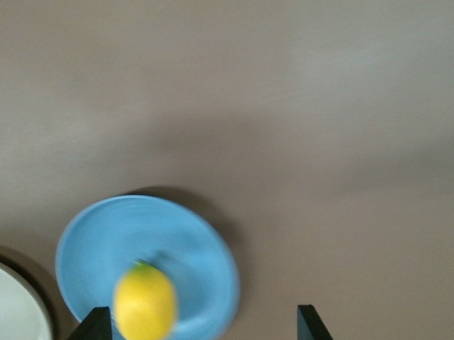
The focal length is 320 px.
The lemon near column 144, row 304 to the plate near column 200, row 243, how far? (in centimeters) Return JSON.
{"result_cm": 8.1}
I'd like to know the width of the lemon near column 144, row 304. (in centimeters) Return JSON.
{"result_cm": 7.1}
